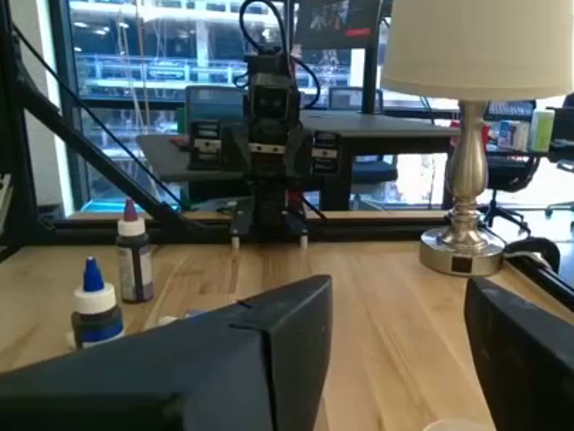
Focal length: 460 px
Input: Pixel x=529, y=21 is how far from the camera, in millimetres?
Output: About 470 mm.
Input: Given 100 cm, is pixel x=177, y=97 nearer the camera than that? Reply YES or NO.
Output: NO.
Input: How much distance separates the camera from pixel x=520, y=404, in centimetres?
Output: It's 7.3 cm away.
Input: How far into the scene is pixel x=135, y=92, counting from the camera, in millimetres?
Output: I'd estimate 3463 mm.
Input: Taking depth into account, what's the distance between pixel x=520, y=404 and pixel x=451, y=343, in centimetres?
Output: roughly 41.4 cm
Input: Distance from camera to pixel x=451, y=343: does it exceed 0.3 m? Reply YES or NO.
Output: YES.
